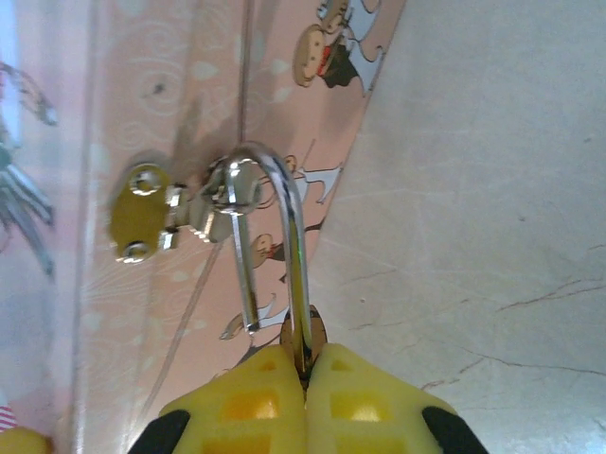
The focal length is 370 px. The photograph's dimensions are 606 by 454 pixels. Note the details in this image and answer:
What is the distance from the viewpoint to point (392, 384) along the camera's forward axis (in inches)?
2.83

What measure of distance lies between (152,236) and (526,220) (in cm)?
9.3

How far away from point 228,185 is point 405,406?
0.176ft

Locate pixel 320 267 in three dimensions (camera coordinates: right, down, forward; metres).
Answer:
(0.009, 0.015, 0.145)

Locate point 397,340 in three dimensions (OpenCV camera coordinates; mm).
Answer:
(34, 39, 128)

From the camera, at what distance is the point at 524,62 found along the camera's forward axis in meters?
0.093

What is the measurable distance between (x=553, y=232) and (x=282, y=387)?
7.8 cm

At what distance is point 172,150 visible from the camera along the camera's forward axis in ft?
0.226

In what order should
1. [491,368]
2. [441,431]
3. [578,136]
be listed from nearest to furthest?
[441,431] → [578,136] → [491,368]

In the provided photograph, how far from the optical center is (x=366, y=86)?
0.375 ft

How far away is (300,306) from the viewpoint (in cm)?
8.0

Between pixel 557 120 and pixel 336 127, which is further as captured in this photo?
pixel 336 127

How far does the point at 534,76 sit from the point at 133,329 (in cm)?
11.4

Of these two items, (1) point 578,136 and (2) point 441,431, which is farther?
(1) point 578,136

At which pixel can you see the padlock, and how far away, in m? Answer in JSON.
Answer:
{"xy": [306, 333], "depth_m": 0.082}

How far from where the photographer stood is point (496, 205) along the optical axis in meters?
0.101

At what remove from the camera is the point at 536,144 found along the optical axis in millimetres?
94

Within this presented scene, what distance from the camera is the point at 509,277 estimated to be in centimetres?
10.2
